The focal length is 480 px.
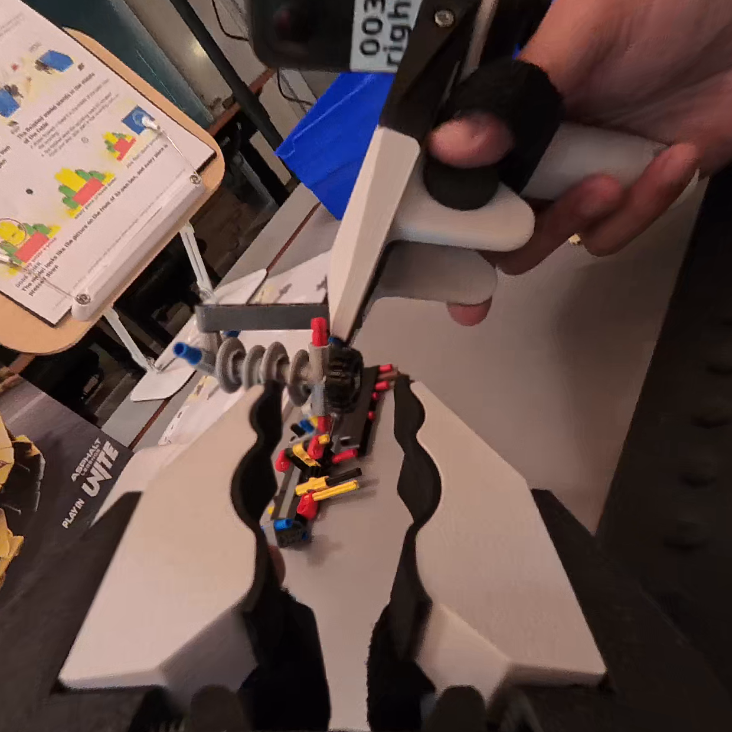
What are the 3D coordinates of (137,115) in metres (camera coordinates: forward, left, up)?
(0.582, 0.263, 0.274)

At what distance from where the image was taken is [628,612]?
0.068 metres

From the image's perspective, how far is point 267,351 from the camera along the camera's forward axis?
15.3cm

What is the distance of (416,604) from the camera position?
0.068 metres

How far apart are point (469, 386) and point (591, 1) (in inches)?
6.00

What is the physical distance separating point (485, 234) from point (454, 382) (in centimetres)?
11.8

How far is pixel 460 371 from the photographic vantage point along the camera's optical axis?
27.4 cm

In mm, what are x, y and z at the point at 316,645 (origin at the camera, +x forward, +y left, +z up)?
(192, 22, -125)

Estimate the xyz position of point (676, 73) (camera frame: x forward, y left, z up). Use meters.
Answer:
(0.189, -0.106, 0.097)

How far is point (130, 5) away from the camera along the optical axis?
13.440 feet

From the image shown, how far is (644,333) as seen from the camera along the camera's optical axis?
0.218m

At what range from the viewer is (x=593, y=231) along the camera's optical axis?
0.211 meters

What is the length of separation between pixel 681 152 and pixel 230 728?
218 millimetres

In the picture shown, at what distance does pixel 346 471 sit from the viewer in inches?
9.86

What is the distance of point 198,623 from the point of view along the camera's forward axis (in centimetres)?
6.2
